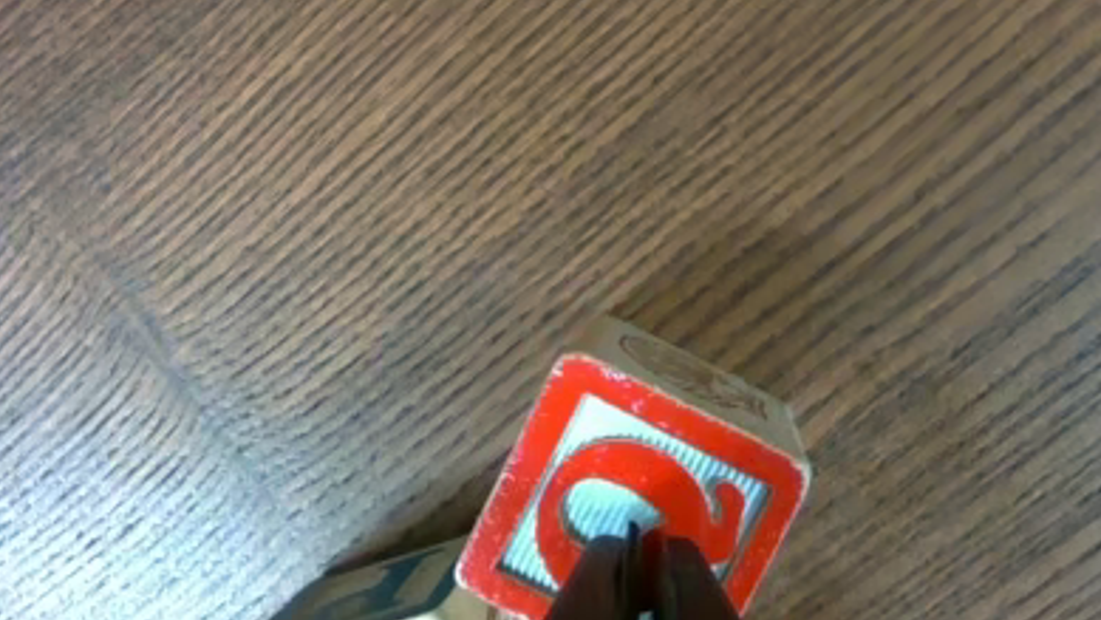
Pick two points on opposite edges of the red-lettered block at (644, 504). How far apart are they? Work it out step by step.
Physical span ≈ 2.9 cm
Edges: (519, 442), (765, 565)
Span in the image = sqrt((765 - 519)^2 + (565 - 442)^2) = 275 px
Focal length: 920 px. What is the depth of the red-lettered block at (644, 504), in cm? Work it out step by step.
Depth = focal length * physical span / span in the image = 920 * 2.9 / 275 = 9.7 cm
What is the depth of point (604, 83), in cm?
12.6
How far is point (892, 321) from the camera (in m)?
0.125
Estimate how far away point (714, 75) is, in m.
0.125
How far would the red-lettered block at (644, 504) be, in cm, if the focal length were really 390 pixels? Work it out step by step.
Depth = focal length * physical span / span in the image = 390 * 2.9 / 275 = 4.1 cm
